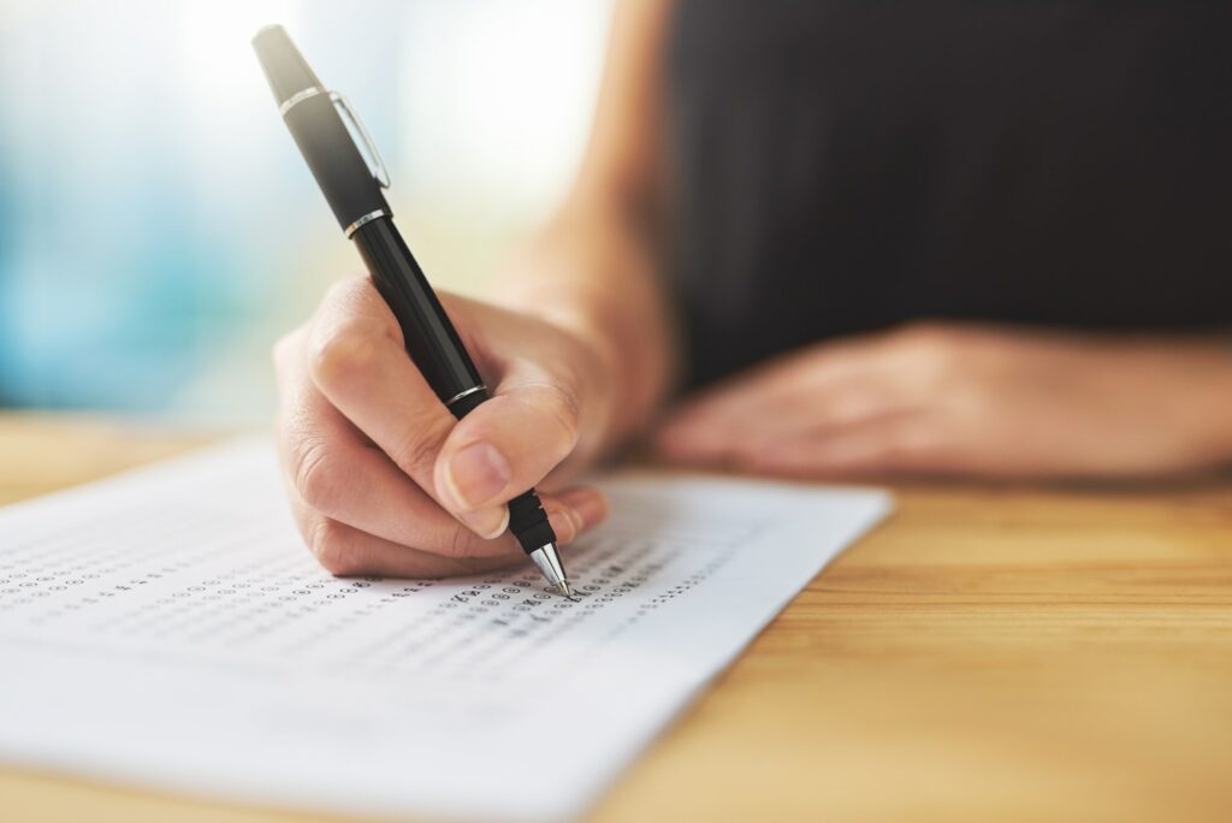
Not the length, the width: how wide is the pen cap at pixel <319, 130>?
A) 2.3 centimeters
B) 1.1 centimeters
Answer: B
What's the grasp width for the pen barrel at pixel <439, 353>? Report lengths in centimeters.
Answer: 1.1 centimeters.
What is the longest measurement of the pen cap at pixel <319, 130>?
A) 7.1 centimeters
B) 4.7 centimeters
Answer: B
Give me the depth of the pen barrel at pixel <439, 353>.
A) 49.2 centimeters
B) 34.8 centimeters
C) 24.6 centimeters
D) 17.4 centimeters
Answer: B
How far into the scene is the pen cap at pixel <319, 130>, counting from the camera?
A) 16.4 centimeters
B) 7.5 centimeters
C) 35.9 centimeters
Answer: C
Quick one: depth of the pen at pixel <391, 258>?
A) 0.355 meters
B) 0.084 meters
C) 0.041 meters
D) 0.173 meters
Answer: A
